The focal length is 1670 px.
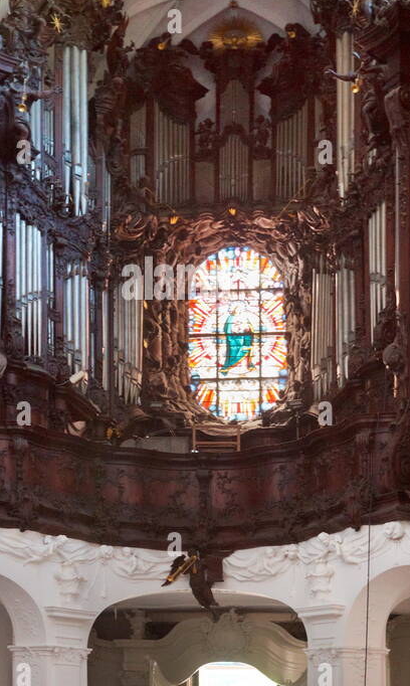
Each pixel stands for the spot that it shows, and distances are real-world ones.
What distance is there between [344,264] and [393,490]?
5208 mm

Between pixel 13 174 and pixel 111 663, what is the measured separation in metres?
8.94

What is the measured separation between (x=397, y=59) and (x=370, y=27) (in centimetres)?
61

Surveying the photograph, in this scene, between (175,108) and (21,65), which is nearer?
(21,65)

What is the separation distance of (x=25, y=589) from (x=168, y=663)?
6803 mm

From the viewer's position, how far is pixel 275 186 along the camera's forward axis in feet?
91.5

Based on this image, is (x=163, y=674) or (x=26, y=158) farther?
(x=163, y=674)

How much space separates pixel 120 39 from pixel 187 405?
6053mm

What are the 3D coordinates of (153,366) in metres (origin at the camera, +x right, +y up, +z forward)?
(-0.83, -0.38, 26.81)

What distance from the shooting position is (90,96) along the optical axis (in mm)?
26710

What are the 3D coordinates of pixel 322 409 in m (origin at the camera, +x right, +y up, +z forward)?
(1.64, -0.93, 23.41)

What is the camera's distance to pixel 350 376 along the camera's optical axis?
22.8m

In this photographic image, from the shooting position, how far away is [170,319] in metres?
27.4

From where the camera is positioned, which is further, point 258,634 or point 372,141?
point 258,634

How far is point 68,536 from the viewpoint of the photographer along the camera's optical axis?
2208 cm

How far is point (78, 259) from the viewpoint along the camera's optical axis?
25.2 meters

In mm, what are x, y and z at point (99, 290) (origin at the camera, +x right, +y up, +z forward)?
(-1649, 828, 26220)

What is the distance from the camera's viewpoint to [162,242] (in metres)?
27.4

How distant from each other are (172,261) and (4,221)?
5.33 meters

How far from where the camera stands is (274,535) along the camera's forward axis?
75.4 ft

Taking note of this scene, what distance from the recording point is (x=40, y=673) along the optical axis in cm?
2161
